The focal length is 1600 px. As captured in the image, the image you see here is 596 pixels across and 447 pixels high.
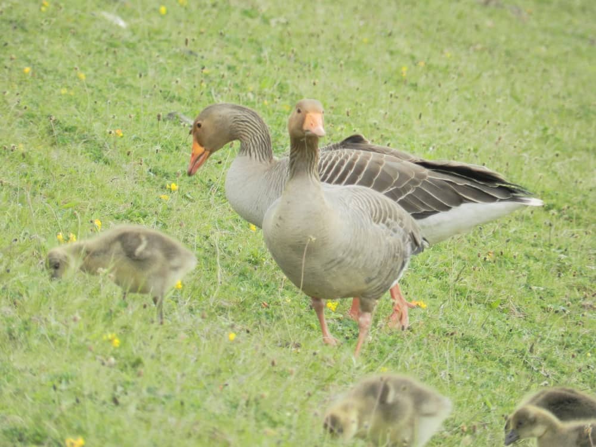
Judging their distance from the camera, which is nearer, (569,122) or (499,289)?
(499,289)

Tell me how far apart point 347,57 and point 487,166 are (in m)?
4.66

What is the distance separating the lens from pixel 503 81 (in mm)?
27453

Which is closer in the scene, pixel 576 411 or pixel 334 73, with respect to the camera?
pixel 576 411

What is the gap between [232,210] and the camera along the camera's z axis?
53.7ft

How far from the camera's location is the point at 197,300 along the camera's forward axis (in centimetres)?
1177

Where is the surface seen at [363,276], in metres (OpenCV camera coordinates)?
(0.46, 0.38, 11.34)

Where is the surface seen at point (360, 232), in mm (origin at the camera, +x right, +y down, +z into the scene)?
(434, 60, 11172)

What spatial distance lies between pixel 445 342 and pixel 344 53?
12.1 m

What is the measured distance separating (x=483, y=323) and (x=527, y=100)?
12.6 metres

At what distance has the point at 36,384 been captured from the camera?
27.7ft

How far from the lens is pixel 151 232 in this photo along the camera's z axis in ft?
34.8

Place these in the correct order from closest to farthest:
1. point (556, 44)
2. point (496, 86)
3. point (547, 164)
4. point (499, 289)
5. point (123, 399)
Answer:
point (123, 399), point (499, 289), point (547, 164), point (496, 86), point (556, 44)

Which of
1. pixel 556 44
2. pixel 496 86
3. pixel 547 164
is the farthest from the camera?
pixel 556 44

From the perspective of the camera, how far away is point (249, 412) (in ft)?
27.9

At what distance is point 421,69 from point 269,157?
36.3ft

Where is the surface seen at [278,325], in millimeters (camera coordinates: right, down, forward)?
(-151, 767, 12094)

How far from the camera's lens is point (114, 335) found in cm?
906

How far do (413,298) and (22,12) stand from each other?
8.44 meters

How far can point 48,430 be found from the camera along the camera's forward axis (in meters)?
7.94

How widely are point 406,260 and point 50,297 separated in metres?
3.59

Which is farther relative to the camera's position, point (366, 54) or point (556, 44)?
point (556, 44)

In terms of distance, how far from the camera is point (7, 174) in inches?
559
